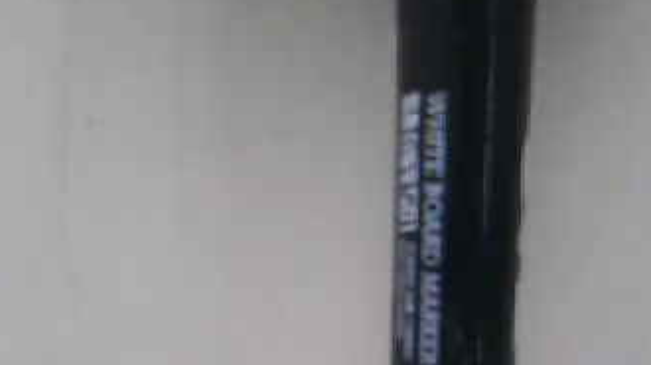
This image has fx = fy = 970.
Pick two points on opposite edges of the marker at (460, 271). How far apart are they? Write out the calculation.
Physical span ~ 1.3 cm
Edge pixels: (395, 271), (517, 272)
Span in the image = sqrt((517 - 395)**2 + (272 - 271)**2) = 122 px
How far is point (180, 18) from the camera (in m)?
0.13
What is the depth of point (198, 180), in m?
0.14
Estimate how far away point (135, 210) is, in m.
0.14
